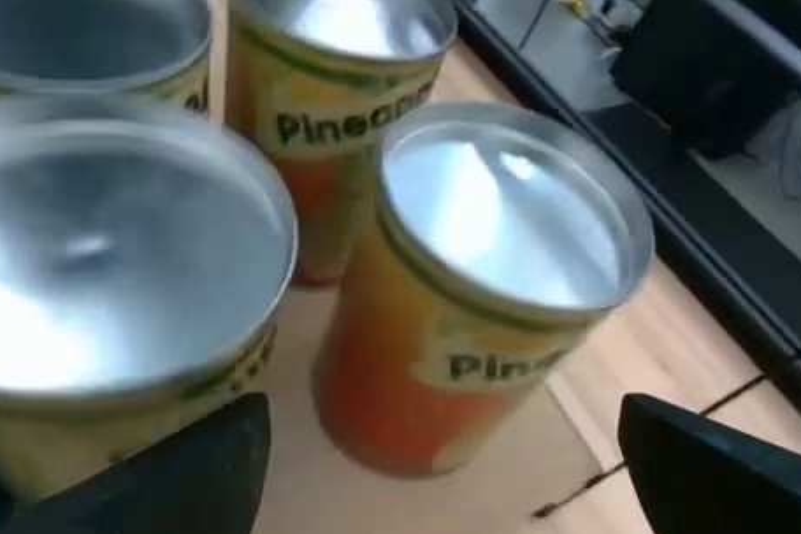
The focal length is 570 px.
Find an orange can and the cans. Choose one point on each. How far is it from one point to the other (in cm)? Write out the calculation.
Orange can: at (483, 297), depth ≈ 11.4 cm
Cans: at (505, 204), depth ≈ 13.1 cm
Offset across the image ≈ 2.3 cm
Depth offset = 13.1 - 11.4 = 1.7 cm
Distance = sqrt(offset across the image^2 + depth offset^2) = sqrt(2.3^2 + 1.7^2) = 2.9 cm
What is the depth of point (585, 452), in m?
0.243
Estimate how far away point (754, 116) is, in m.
1.991
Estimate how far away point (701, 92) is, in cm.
200.9
